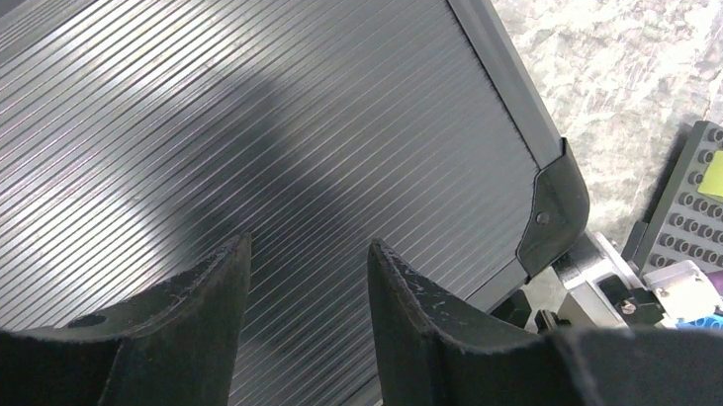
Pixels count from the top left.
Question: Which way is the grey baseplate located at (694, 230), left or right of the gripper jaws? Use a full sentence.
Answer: Measured against the claw, the grey baseplate located at (694, 230) lies right.

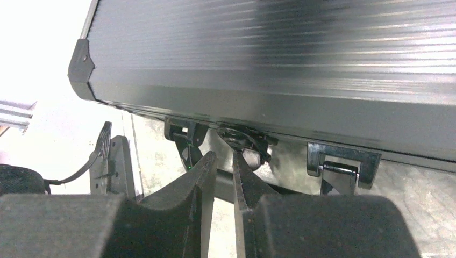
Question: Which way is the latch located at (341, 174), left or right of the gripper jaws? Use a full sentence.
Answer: Measured against the claw, the latch located at (341, 174) lies right.

